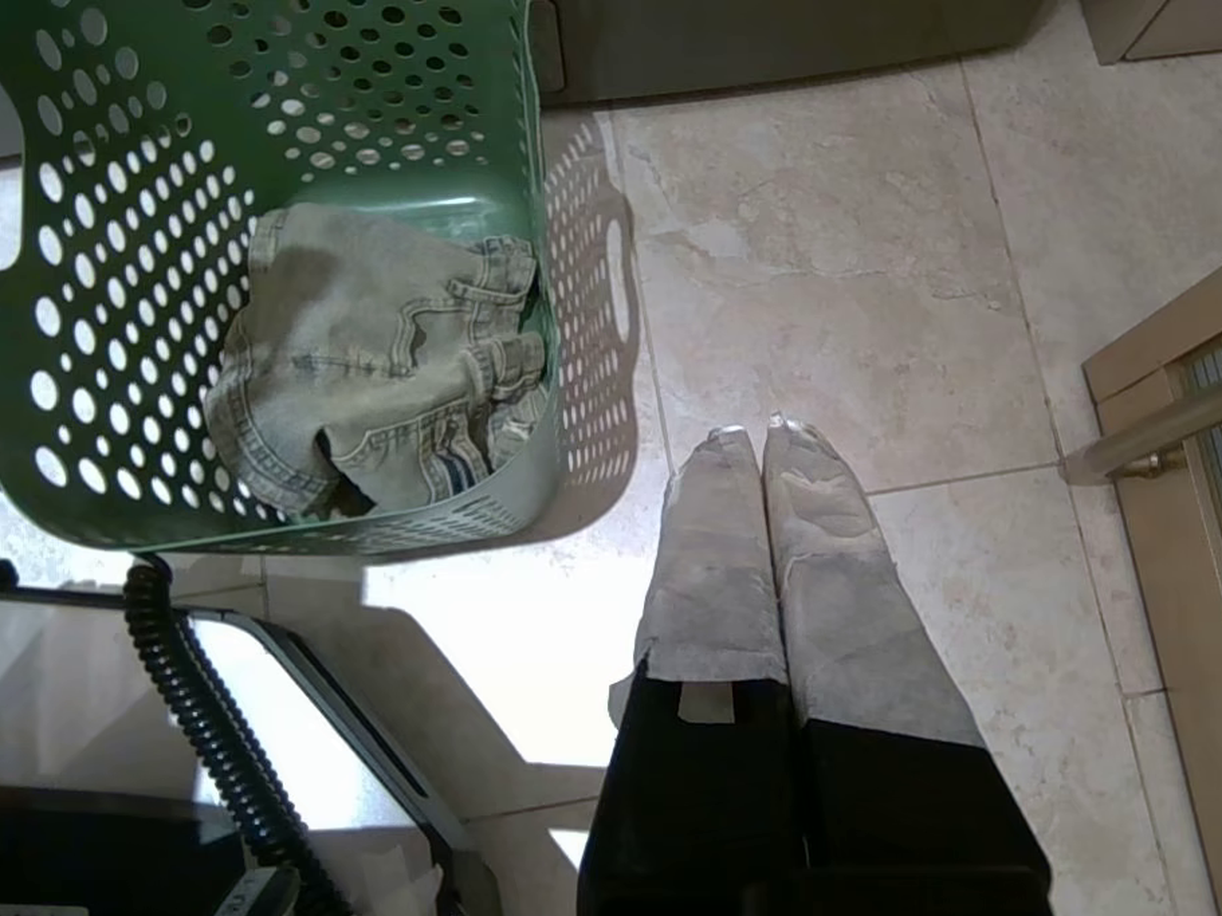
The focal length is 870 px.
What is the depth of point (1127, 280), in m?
0.746
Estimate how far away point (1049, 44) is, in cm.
78.4
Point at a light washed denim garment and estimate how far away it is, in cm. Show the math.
Position in the image: (376, 364)
Edge pixels: (224, 348), (544, 404)
Apparent size = sqrt((544 - 224)^2 + (404 - 348)^2) = 325 px
Real size: about 23.0 cm
Depth = focal length * real size / apparent size = 870 * 23.0 / 325 = 61.6 cm
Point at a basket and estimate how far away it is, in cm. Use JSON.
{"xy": [94, 334], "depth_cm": 47.0}
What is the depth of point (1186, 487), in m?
0.629
